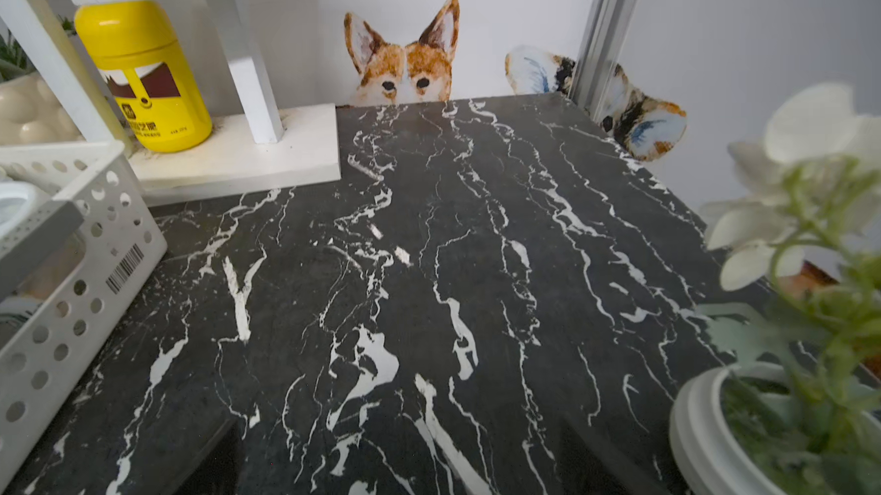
Q1. how far is the white plastic basket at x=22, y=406 in front of gripper along the direction its pointing
[cm] Round it.
A1. 5 centimetres forward.

Q2. Does the end effector need a leftward or rightward shift to align with the yellow bottle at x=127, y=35?
A2. I'd say left.

Q3. Lateral offset, tool tip to the white plastic basket in cm? Round it.
A3. 19 centimetres to the left or so.

